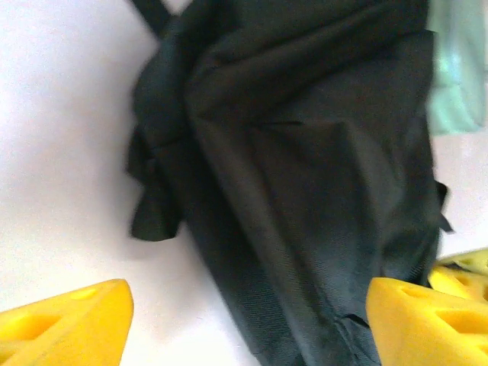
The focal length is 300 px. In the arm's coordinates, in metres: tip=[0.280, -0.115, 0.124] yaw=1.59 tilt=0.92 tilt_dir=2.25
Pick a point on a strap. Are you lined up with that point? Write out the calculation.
Strap: at (153, 11)
Going straight down, the gripper lands at: (114, 254)
Gap right in the picture ~ 0.020 m
Gap up in the picture ~ 0.148 m
Picture right, in the arm's axes = (cos(yaw), sin(yaw)) = (cos(1.59), sin(1.59)) = (-0.019, 1.000)
Picture up, in the arm's axes = (-sin(yaw), cos(yaw)) = (-1.000, -0.019)
Move = gap right * picture right + gap up * picture up = 0.020 * (-0.019, 1.000) + 0.148 * (-1.000, -0.019) = (-0.148, 0.017) m
New position = tip + move = (0.280, -0.115) + (-0.148, 0.017) = (0.132, -0.098) m
Distance to move = sqrt((-0.148)**2 + 0.017**2) = 0.149 m
Lined up (within 0.02 m)? 0.149 >= 0.02, so no
